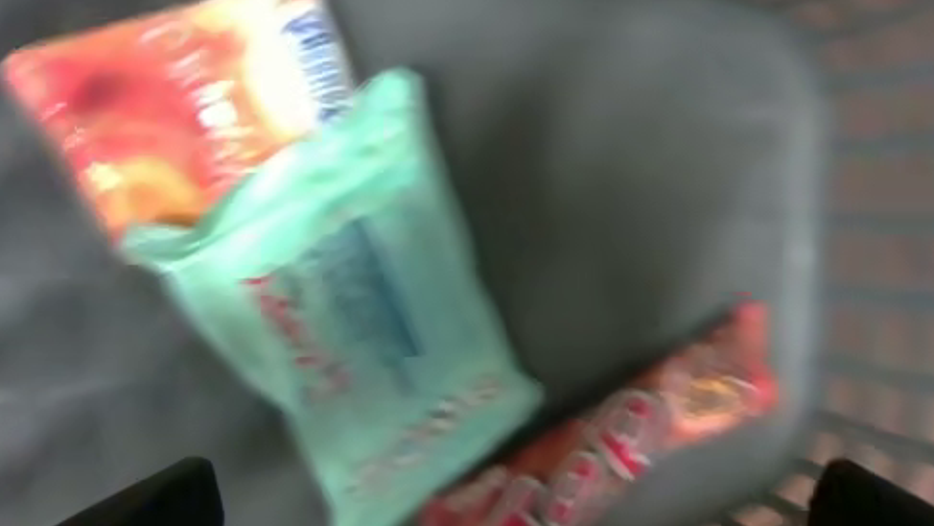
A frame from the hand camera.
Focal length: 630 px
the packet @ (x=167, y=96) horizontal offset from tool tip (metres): left 0.084
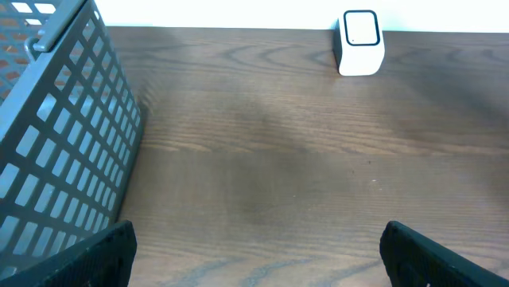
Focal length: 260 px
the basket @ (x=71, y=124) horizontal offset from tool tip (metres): left 0.196
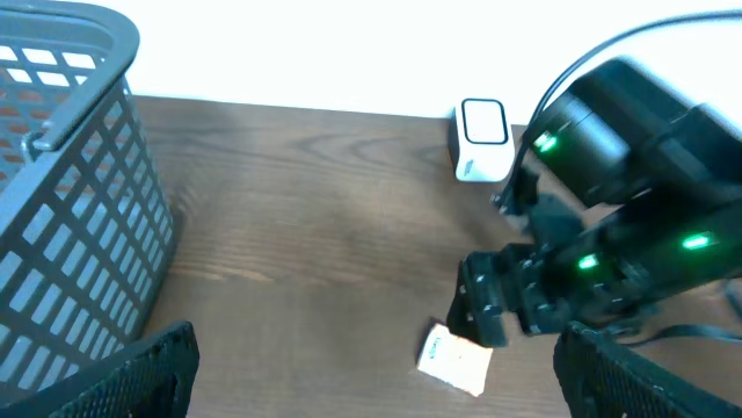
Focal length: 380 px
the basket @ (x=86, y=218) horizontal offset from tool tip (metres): left 0.222
